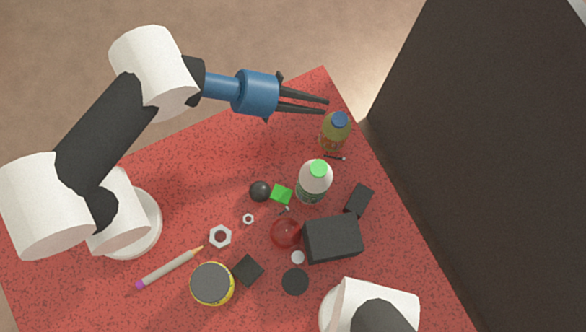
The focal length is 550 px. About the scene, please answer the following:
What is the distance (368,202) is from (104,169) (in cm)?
49.0

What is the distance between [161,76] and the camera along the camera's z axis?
32.01 inches

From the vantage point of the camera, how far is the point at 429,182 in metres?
1.560

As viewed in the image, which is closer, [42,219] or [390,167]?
[42,219]

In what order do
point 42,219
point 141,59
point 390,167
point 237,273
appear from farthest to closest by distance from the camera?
point 390,167
point 237,273
point 141,59
point 42,219

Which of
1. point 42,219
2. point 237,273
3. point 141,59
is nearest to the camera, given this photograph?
point 42,219

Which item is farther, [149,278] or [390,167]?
[390,167]

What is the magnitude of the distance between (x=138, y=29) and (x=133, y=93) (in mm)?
101

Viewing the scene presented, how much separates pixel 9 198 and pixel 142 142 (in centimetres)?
103.1

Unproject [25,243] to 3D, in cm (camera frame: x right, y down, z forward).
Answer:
(-34.1, 9.9, 70.5)

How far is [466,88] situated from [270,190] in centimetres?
46.7

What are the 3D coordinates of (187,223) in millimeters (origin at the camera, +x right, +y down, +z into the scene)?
(-200, 109, 1054)

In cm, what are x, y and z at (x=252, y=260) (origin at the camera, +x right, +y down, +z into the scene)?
(-7.4, 17.1, 99.9)

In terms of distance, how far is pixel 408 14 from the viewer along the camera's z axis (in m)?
1.910

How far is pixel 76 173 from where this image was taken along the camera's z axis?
752 millimetres

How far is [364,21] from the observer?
6.209ft

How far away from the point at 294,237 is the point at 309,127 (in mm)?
239

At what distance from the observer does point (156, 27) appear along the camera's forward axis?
33.44 inches

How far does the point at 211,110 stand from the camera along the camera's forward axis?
69.95 inches

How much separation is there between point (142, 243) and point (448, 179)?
810 millimetres

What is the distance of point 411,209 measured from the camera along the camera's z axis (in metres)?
1.726

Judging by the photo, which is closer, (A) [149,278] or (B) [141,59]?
(B) [141,59]

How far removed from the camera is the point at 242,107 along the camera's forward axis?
2.987ft
